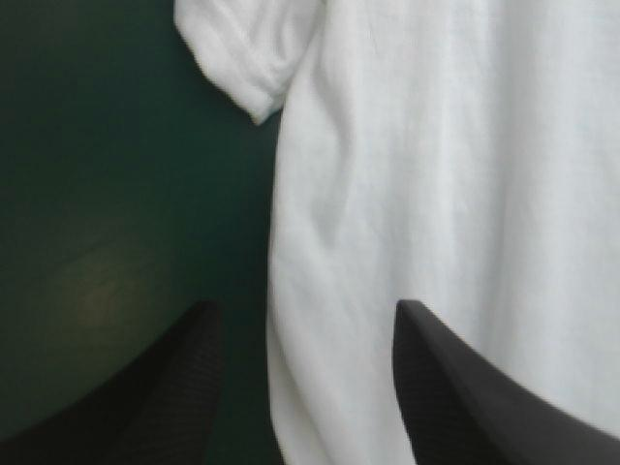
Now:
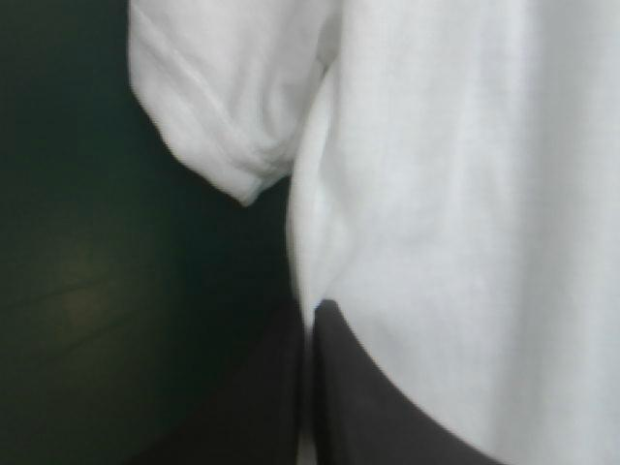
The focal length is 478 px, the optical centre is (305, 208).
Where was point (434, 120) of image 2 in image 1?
[420, 61]
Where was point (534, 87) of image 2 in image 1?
[506, 38]
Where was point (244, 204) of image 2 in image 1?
[256, 122]
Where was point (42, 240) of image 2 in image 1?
[91, 145]
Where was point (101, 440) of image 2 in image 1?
[126, 320]
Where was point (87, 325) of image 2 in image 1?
[122, 219]
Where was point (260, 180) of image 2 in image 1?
[271, 99]
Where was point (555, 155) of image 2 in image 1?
[522, 95]
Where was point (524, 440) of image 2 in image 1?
[488, 341]
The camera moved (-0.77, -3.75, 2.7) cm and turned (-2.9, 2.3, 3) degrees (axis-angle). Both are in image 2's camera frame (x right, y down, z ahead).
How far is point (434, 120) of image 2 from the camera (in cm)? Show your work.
Same point in image 1: (420, 61)
Lens distortion: small
Corrected for the turn = (420, 61) rotated by (2.9, -2.3, -3) degrees = (393, 30)
Disparity in y = 30 - 120 = -90 px
Pixels from centre = 30 - 208 = -178 px
Depth = (focal length · move down - pixels from centre · move ahead) / disparity = (478 · (-3.75) - (-178) · 2.7) / (-90) = (-1792.5 - (-480.6)) / (-90) = -1311.9 / (-90) = 14.6 cm
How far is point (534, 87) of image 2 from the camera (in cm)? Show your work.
Same point in image 1: (506, 38)
Lens distortion: small
Corrected for the turn = (506, 38) rotated by (2.9, -2.3, -3) degrees = (478, 3)
Disparity in y = 3 - 87 = -84 px
Pixels from centre = 3 - 208 = -205 px
Depth = (focal length · move down - pixels from centre · move ahead) / disparity = (478 · (-3.75) - (-205) · 2.7) / (-84) = (-1792.5 - (-553.5)) / (-84) = -1239 / (-84) = 14.8 cm
